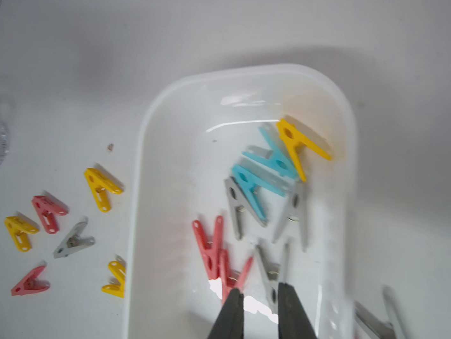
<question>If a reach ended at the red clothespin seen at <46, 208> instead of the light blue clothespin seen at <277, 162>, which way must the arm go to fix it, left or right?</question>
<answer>right</answer>
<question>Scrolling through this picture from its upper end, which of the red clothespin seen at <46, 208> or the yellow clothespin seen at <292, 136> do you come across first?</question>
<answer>the yellow clothespin</answer>
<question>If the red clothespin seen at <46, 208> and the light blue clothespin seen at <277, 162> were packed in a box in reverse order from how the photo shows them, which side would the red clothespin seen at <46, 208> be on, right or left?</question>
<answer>right</answer>
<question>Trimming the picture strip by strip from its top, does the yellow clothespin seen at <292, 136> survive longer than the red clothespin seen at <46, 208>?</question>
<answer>no</answer>
